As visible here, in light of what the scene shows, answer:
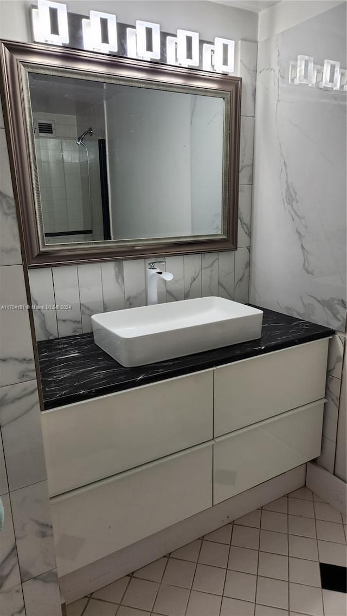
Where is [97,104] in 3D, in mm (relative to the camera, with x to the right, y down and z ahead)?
(-299, -806, 1652)

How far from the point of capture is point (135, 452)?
142 centimetres

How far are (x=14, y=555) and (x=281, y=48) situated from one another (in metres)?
2.18

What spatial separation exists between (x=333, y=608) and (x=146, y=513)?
743 mm

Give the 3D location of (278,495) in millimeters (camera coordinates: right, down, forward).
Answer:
(514, 916, 2039)

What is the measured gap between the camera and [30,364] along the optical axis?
114 cm

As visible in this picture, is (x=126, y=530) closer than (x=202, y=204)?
Yes

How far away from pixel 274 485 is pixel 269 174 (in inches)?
59.0

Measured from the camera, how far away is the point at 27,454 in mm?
1185

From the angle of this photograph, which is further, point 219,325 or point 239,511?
point 239,511

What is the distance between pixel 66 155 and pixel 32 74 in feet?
0.94

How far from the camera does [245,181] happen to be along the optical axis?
211 centimetres

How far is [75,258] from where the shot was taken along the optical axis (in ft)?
5.64

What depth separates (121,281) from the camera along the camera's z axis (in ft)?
6.12

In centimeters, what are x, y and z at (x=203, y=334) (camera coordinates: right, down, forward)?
(11, 10, 155)

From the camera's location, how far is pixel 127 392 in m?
1.35

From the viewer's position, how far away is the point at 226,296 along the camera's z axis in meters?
2.21

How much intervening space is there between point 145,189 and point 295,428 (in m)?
1.26

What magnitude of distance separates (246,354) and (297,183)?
834 millimetres

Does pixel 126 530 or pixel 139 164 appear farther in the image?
pixel 139 164

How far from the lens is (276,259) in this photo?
2055 millimetres
